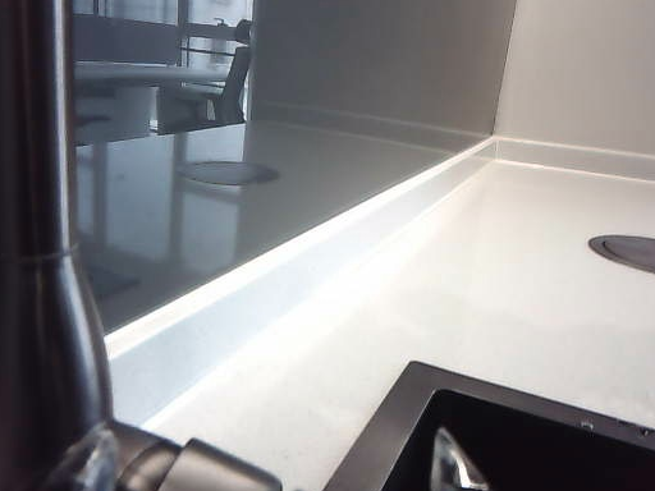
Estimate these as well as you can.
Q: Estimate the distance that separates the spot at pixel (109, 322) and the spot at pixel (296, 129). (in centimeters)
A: 21.5cm
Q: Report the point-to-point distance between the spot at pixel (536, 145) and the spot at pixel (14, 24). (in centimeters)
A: 118.7cm
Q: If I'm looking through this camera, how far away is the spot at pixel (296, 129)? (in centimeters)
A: 45.3cm
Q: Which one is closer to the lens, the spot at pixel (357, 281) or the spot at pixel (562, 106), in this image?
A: The spot at pixel (357, 281)
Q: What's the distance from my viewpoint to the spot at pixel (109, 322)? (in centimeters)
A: 31.0cm
